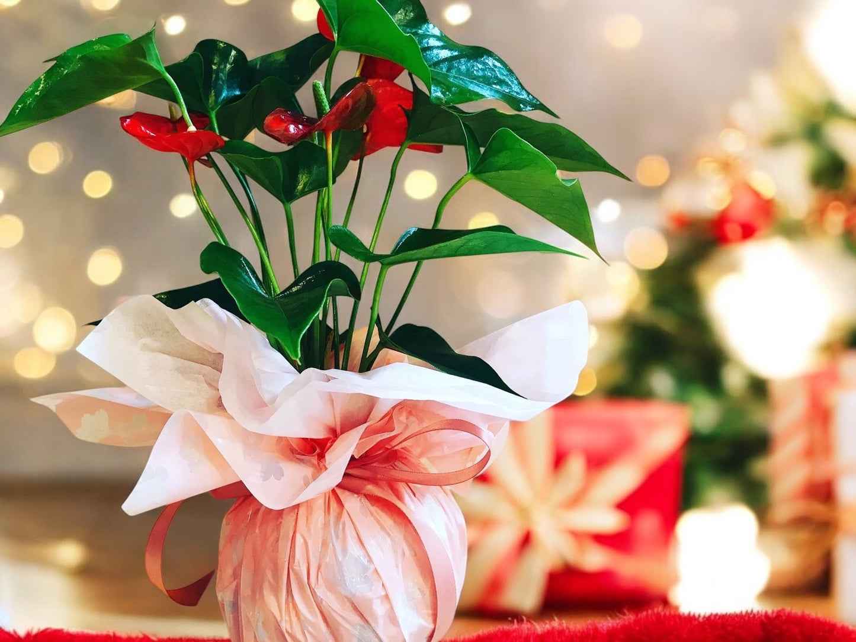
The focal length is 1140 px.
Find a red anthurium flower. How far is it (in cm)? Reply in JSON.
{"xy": [328, 123], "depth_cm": 74.6}
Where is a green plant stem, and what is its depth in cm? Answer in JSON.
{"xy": [372, 246], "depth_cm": 82.3}
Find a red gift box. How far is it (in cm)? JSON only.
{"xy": [578, 509], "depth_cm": 122.2}
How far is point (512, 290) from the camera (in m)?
1.288
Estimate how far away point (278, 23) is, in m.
1.271
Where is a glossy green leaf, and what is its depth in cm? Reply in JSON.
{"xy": [441, 244], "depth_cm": 72.0}
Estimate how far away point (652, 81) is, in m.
1.292
